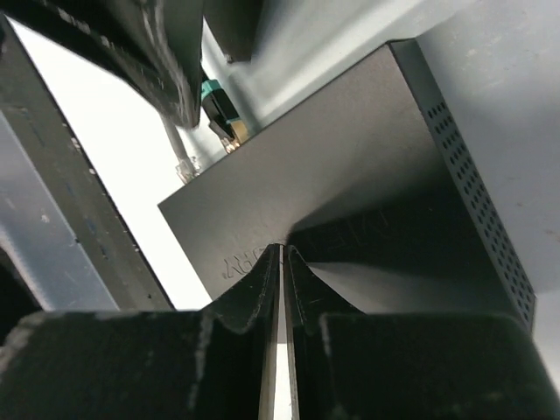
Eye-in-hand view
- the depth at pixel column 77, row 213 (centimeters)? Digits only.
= 34.9
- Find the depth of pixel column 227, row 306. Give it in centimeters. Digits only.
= 8.1
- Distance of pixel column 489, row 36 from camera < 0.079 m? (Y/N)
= N
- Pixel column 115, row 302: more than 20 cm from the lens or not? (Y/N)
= Y
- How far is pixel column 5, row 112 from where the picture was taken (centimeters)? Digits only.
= 35.3
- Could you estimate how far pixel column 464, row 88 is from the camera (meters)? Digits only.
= 0.110
